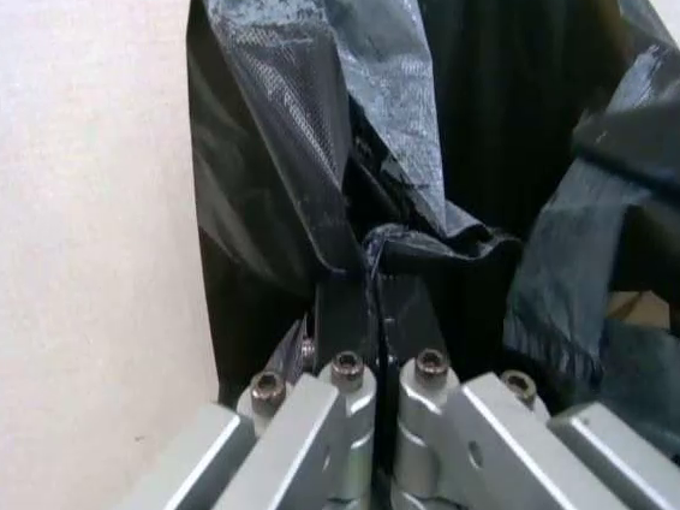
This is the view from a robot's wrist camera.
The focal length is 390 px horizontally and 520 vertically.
Out of the point at (84, 296) and the point at (333, 147), closest to the camera is the point at (333, 147).
The photo places the point at (119, 238) at a depth of 23.4 cm.
The range from the camera to the point at (66, 294) is 23.9 cm.
Given the point at (141, 282) and the point at (262, 70), the farther one from the lens is the point at (141, 282).
From the lens, the point at (11, 391) is about 25.5 cm away.
